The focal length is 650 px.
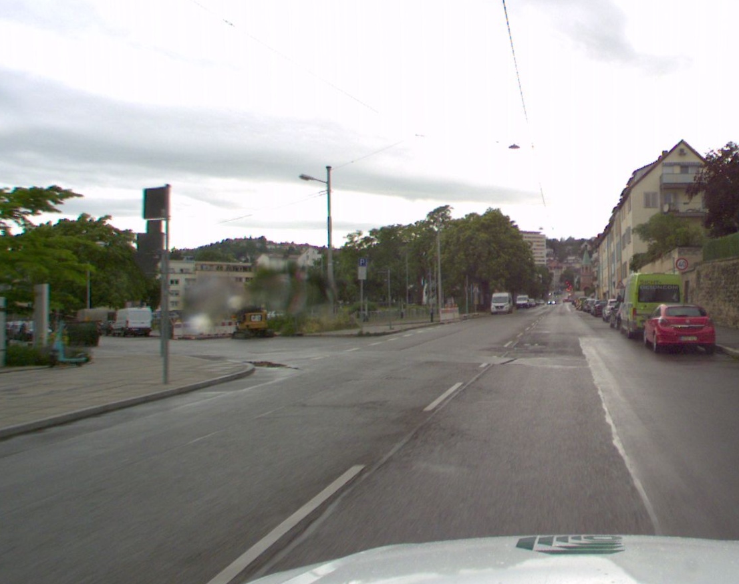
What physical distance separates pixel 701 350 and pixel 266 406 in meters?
12.2

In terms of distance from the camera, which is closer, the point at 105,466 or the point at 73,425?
the point at 105,466

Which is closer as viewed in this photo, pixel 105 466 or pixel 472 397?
pixel 105 466

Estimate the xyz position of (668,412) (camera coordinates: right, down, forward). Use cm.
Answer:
(376, 153, 756)

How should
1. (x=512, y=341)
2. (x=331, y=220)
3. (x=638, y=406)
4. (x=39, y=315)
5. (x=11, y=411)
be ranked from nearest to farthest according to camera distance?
(x=638, y=406), (x=11, y=411), (x=39, y=315), (x=512, y=341), (x=331, y=220)

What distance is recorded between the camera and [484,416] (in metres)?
8.18

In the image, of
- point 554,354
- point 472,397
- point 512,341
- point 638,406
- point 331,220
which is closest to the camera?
point 638,406

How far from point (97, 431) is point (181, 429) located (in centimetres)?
112

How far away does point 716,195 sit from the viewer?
1161 inches

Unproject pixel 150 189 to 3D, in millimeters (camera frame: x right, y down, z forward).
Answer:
(-3934, -1954, 14270)

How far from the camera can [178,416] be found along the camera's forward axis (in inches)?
397

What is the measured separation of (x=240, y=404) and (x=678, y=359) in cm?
988

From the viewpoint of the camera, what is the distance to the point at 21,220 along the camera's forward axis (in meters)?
23.7

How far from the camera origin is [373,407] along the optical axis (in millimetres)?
9590

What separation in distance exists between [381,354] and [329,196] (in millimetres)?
23388

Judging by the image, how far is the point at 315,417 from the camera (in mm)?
9194

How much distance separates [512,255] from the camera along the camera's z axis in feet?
255

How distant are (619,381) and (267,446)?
627cm

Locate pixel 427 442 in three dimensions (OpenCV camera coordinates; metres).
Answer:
(0.67, 1.61, 7.12)

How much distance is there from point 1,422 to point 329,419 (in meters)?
4.17

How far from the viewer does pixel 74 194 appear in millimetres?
23399

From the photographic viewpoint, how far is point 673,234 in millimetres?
38629

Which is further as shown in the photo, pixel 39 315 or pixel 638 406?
pixel 39 315
